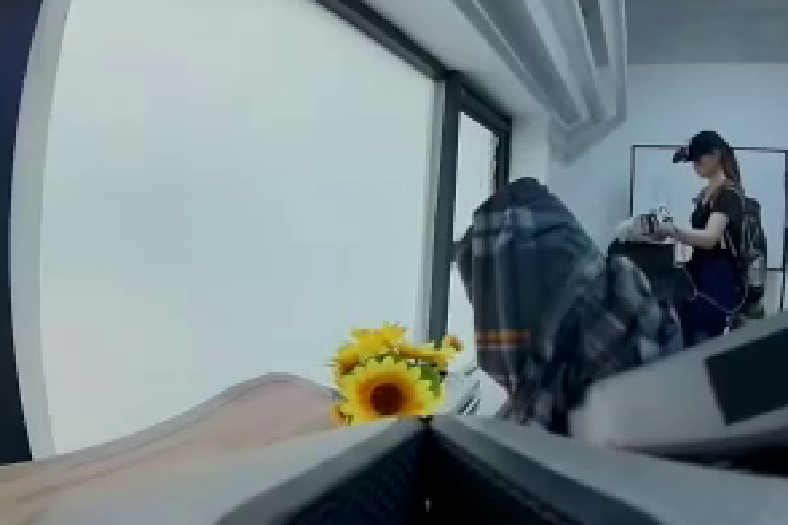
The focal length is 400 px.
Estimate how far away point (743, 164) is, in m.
2.469
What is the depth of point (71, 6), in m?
0.617
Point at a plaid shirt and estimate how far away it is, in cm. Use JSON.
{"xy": [566, 317], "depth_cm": 14.2}
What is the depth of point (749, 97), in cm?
254.9
